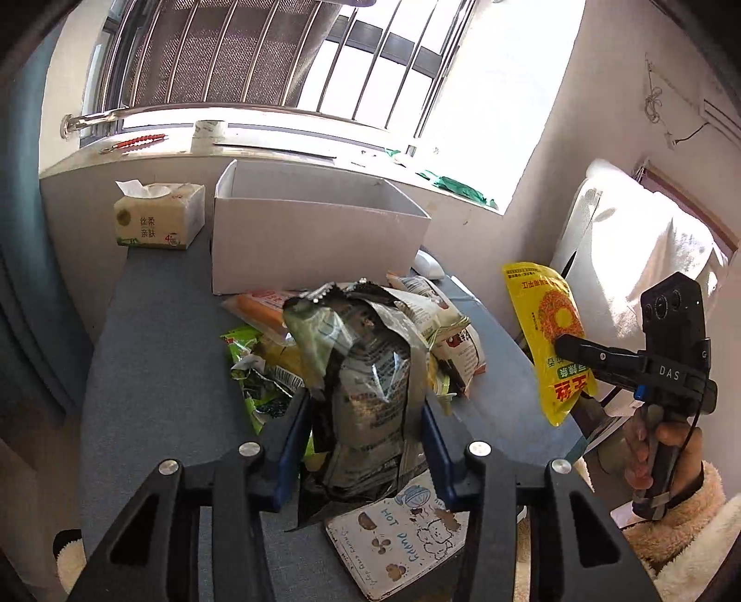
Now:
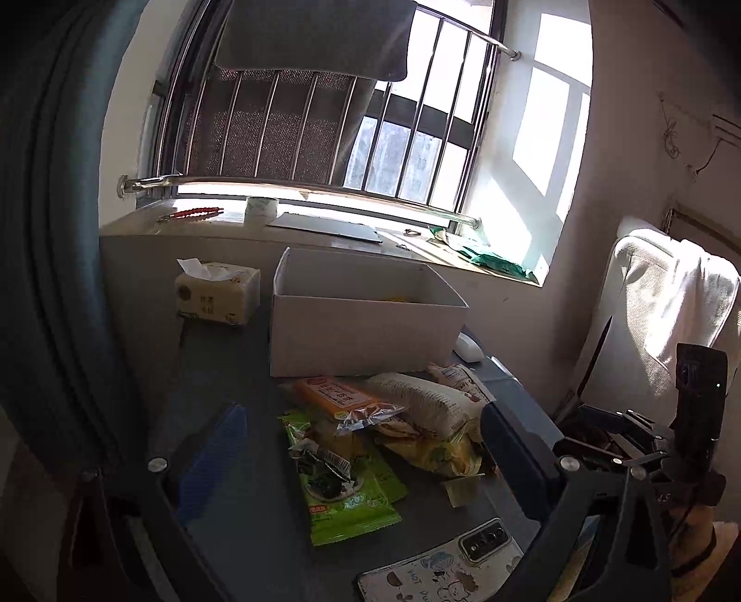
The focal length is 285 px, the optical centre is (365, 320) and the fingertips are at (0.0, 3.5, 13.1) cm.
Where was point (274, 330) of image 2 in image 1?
[216, 240]
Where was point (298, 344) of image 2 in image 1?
[243, 253]
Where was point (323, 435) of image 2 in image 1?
[269, 347]
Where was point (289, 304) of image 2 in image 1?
[232, 207]
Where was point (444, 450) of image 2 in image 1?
[412, 361]
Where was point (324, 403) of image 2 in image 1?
[271, 313]
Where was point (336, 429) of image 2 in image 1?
[285, 339]
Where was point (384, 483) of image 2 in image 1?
[343, 403]
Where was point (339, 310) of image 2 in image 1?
[288, 214]
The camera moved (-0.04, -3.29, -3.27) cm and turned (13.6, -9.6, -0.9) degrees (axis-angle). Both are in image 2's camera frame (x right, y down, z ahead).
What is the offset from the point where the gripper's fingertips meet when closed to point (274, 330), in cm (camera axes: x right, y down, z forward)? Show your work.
Match in image 1: (216, 240)
Lens distortion: too large to triangulate
Depth by eye: about 32.8 cm
Right of the camera: about -10.8 cm
Down from the camera: about 1.3 cm
From the fingertips = (right, down, depth) - fingertips = (-10.8, 1.3, 32.8) - (0.0, 3.5, 13.1) = (-10.8, -2.2, 19.7) cm
Between the fingers? no
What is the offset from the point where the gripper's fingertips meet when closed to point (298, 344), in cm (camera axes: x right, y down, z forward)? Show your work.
Match in image 1: (243, 253)
Lens distortion: too large to triangulate
Depth by eye: about 35.0 cm
Right of the camera = (x - centre x) * depth / focal length = (298 - 365) * 35.0 / 285 = -8.2 cm
Down from the camera = (y - centre y) * depth / focal length = (344 - 320) * 35.0 / 285 = 2.9 cm
From the fingertips = (right, down, depth) - fingertips = (-8.2, 2.9, 35.0) - (0.0, 3.5, 13.1) = (-8.2, -0.6, 21.9) cm
Between the fingers? no
